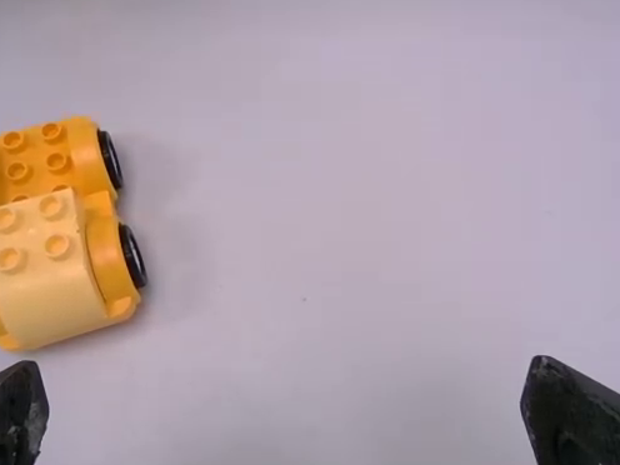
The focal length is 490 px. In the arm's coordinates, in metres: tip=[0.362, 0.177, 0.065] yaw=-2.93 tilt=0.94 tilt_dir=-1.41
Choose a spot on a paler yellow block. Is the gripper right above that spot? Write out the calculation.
Paler yellow block: pixel (41, 283)
Spot straight below the gripper: (270, 424)
Gap right in the image ≈ -0.080 m
Gap up in the image ≈ 0.042 m
Image right, in the arm's axes = (cos(yaw), sin(yaw)) = (cos(-2.93), sin(-2.93)) = (-0.978, -0.210)
Image up, in the arm's axes = (-sin(yaw), cos(yaw)) = (0.210, -0.978)
Move = gap right · image right + gap up · image up = -0.080 · (-0.978, -0.210) + 0.042 · (0.210, -0.978) = (0.087, -0.024) m
New position = tip + move = (0.362, 0.177) + (0.087, -0.024) = (0.449, 0.153) m
Length of the move = √(0.087² + (-0.024)²) = 0.090 m
Lined up (within 0.02 m)? 0.090 ≥ 0.02, so no
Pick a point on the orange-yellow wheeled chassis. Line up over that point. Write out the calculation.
Orange-yellow wheeled chassis: pixel (88, 158)
Spot straight below the gripper: (270, 424)
Gap right in the image ≈ -0.076 m
Gap up in the image ≈ 0.097 m
Image right, in the arm's axes = (cos(yaw), sin(yaw)) = (cos(-2.93), sin(-2.93)) = (-0.978, -0.210)
Image up, in the arm's axes = (-sin(yaw), cos(yaw)) = (0.210, -0.978)
Move = gap right · image right + gap up · image up = -0.076 · (-0.978, -0.210) + 0.097 · (0.210, -0.978) = (0.095, -0.079) m
New position = tip + move = (0.362, 0.177) + (0.095, -0.079) = (0.457, 0.098) m
Length of the move = √(0.095² + (-0.079)²) = 0.124 m
Already lined up (within 0.02 m)? 0.124 ≥ 0.02, so no
